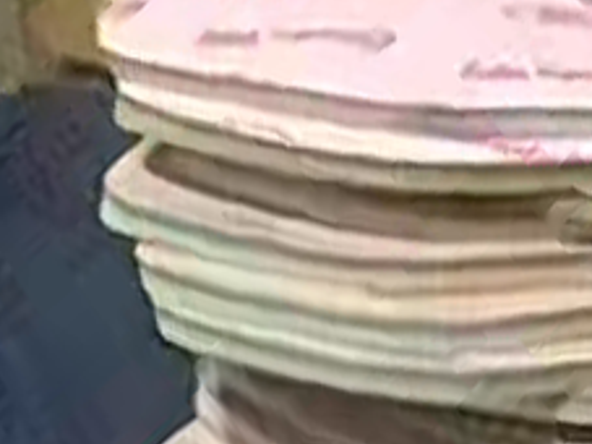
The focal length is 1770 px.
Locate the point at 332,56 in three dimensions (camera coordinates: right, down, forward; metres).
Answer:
(0.009, -0.039, 0.426)

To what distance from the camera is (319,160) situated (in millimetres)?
417

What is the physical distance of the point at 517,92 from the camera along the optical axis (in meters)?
0.411

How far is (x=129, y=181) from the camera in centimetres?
44.9

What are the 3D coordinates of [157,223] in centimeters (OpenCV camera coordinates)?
(-3.4, 0.0, 44.5)

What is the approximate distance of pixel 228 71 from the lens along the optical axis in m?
0.424

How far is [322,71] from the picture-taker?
42.1cm

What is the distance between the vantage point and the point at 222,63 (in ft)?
1.399

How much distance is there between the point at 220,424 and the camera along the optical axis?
0.519m

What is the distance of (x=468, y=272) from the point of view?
16.69 inches

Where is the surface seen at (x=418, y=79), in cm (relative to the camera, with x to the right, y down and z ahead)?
(2.9, -3.3, 41.7)

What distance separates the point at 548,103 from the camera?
410 mm
